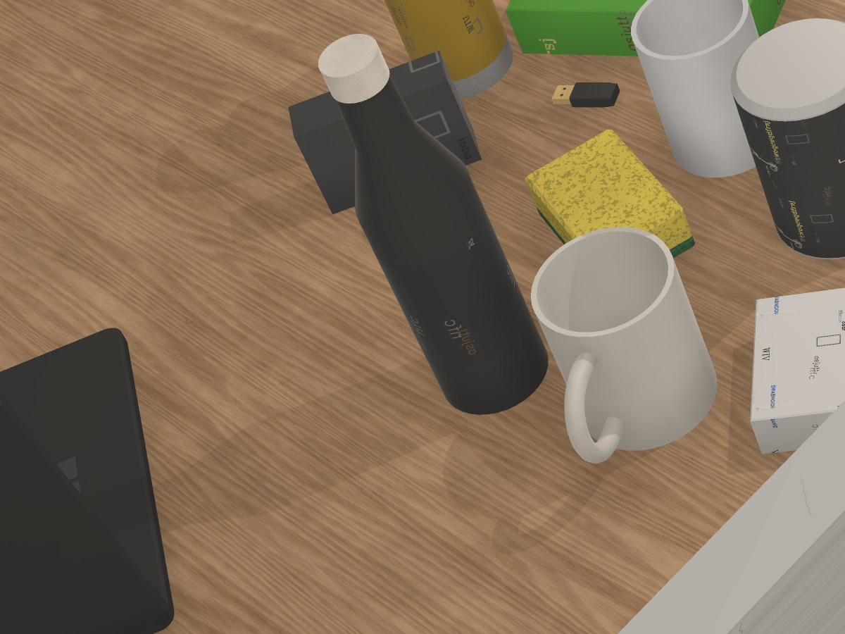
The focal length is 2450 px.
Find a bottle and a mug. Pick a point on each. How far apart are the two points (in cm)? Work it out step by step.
Bottle: pixel (434, 240), depth ≈ 120.3 cm
Mug: pixel (633, 361), depth ≈ 119.4 cm
Offset across the image ≈ 11.4 cm
Depth offset = 120.3 - 119.4 = 0.9 cm
Distance = √(offset across the image² + depth offset²) = √(11.4² + 0.9²) = 11.4 cm
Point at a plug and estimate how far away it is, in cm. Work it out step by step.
Pixel: (586, 94)
Edges: (553, 94), (618, 94)
Span in the image = 618 - 553 = 65 px
True span ≈ 4.0 cm
Depth = focal length × true span / span in the image = 2450 × 4.0 / 65 = 150.8 cm
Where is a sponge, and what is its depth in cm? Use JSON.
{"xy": [606, 194], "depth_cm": 133.3}
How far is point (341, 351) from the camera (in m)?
1.36
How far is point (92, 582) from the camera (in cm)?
121.5
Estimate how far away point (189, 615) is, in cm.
126.6
